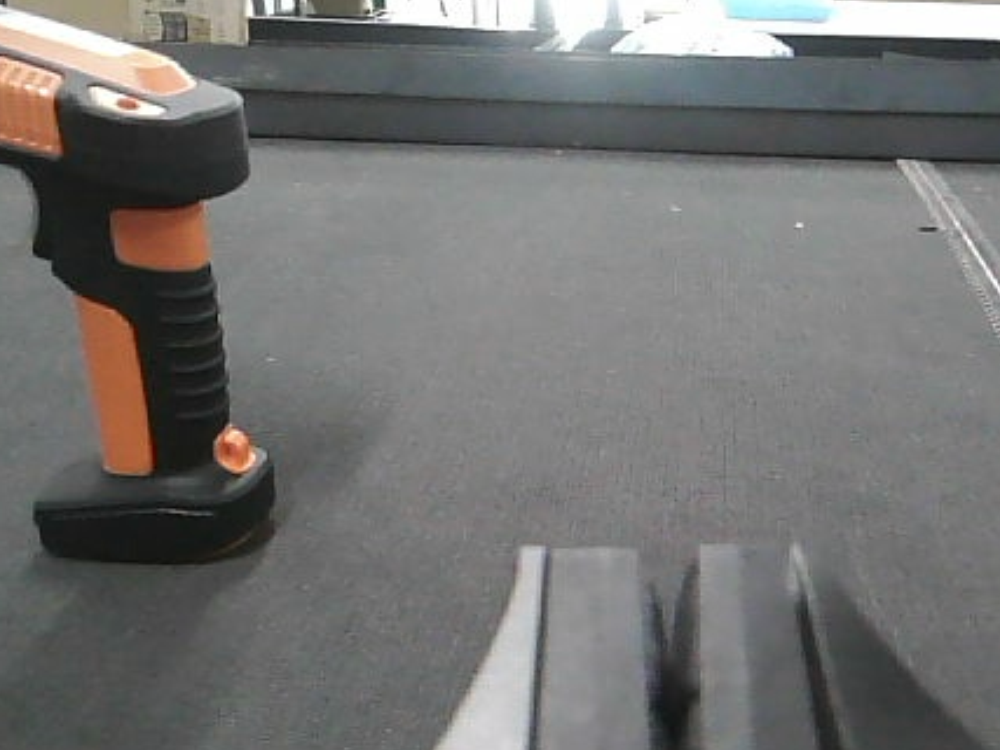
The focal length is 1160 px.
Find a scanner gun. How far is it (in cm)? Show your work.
Pixel: (144, 305)
Endpoints: (73, 26), (113, 562)
Apparent size = sqrt((113 - 73)^2 + (562 - 26)^2) = 537 px
Real size ≈ 18.0 cm
Distance = focal length * real size / apparent size = 1160 * 18.0 / 537 = 38.9 cm
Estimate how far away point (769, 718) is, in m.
0.091
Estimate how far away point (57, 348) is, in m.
0.583
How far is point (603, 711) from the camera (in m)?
0.089
